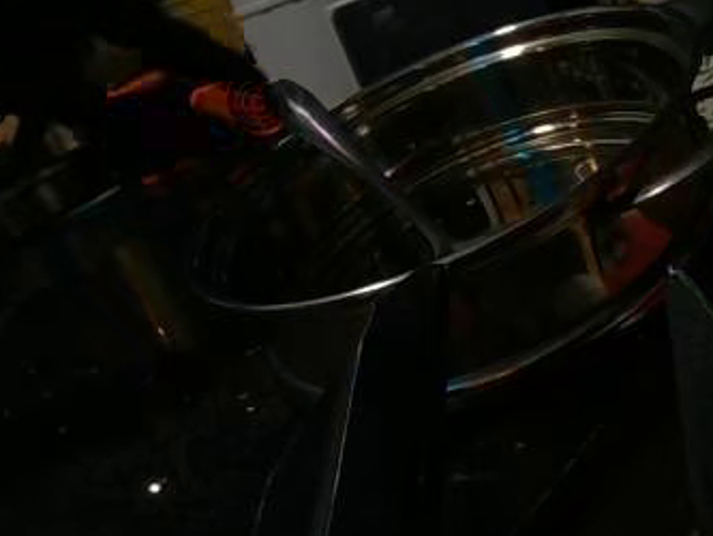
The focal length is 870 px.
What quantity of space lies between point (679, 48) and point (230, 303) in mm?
144

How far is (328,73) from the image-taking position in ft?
1.674

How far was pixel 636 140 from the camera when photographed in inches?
7.42

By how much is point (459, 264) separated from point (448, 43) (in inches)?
13.11

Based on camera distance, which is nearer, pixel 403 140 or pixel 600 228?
pixel 600 228

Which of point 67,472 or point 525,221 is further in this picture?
point 67,472

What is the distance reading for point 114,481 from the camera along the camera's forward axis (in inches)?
11.30

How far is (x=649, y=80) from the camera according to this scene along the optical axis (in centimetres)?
26.7

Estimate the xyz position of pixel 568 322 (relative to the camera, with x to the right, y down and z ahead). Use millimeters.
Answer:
(55, 14, 221)

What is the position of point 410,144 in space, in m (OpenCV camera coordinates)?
(0.021, -0.048, 0.336)

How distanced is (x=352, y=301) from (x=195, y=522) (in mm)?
93

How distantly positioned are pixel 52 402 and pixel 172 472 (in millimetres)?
117

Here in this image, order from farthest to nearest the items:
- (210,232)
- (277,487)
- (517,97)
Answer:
(517,97) → (210,232) → (277,487)

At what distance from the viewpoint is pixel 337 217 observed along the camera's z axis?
30.3cm

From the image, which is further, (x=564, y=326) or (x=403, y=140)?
(x=403, y=140)

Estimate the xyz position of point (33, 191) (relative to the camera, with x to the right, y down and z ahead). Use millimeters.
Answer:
(-285, -71, 819)

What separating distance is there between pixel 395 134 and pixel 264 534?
10.80 inches

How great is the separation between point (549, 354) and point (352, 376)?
145 mm

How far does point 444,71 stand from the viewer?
33.1cm

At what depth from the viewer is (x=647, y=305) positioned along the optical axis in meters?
0.217

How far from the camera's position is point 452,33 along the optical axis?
1.610 ft

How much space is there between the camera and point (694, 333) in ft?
0.301

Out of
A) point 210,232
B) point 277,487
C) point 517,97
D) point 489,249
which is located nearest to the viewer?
point 277,487
